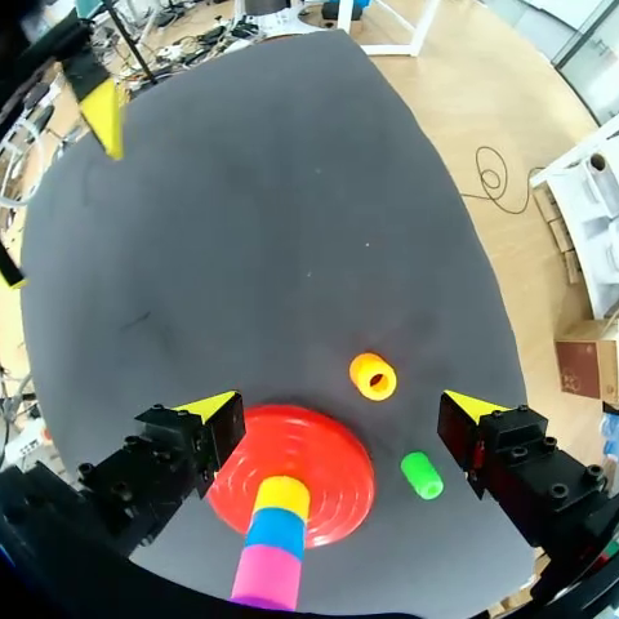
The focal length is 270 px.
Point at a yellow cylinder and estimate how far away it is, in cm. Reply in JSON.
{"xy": [373, 377], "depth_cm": 20.8}
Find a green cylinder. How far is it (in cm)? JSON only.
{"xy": [422, 476], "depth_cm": 20.1}
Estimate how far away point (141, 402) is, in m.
0.215
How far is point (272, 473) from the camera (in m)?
0.201
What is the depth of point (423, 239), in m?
0.252
